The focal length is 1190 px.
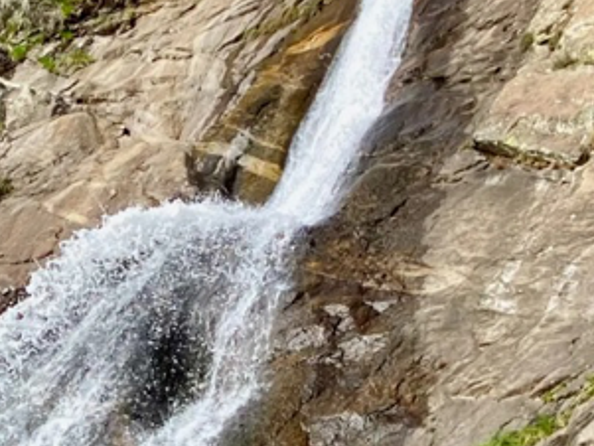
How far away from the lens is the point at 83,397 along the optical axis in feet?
38.4

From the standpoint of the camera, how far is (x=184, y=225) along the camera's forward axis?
1336cm

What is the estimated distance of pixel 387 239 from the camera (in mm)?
12383

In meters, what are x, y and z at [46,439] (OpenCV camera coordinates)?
(-2.48, 2.12, 11.38)

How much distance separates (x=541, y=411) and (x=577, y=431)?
2.54 ft

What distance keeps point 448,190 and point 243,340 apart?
2666 millimetres

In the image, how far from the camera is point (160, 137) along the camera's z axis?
15.3 m

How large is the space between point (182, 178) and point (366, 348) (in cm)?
392

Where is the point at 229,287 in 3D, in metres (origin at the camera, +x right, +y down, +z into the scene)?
(-0.74, 0.68, 12.49)

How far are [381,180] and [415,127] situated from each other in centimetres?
98

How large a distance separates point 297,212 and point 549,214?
3253 mm

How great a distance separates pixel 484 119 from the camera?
13.3 m

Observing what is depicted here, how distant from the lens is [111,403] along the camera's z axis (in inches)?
454

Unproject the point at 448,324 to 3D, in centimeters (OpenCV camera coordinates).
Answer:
(134, 94, 1111)

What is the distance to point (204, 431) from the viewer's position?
36.3 feet

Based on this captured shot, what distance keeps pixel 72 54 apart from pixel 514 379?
9951mm

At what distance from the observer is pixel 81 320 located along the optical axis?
12.5 meters

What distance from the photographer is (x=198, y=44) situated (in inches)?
669
